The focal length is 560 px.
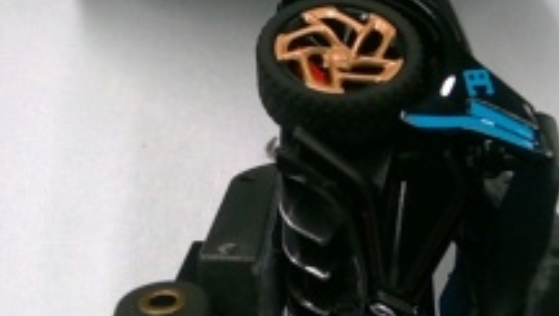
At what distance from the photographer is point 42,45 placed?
0.179 meters

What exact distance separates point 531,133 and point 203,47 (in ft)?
0.422

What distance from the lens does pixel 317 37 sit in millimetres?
72

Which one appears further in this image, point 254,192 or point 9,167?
point 9,167

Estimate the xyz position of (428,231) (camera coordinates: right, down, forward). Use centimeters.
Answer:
(2.0, 1.0, 7.5)

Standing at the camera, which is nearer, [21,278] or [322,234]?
[322,234]

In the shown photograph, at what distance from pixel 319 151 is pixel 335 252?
0.052 ft

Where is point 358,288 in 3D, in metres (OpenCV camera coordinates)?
(0.012, 0.019, 0.081)

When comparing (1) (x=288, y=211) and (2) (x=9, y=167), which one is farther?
(2) (x=9, y=167)

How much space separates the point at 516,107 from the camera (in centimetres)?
6.3

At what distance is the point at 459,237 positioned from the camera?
77 millimetres

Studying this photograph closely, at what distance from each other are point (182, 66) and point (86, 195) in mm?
49

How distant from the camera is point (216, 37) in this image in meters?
0.177

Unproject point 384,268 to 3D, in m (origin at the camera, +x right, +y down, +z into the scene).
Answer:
(0.015, 0.015, 0.078)

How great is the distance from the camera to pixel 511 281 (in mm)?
68

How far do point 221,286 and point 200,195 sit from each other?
0.073 metres

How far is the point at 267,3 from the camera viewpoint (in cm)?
18.6

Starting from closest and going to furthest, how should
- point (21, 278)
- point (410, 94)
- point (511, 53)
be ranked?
point (410, 94), point (21, 278), point (511, 53)

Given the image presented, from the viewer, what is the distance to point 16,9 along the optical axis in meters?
0.190

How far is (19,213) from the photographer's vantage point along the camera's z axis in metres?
0.142

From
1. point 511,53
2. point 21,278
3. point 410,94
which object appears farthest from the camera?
point 511,53

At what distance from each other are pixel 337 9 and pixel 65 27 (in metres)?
0.135
